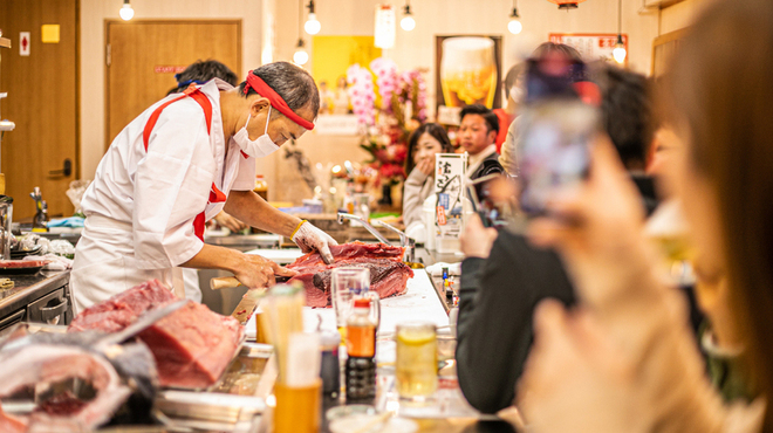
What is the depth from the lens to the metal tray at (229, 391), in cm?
111.3
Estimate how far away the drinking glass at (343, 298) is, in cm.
161.1
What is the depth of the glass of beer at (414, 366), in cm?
120.5
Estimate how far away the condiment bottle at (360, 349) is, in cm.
123.6
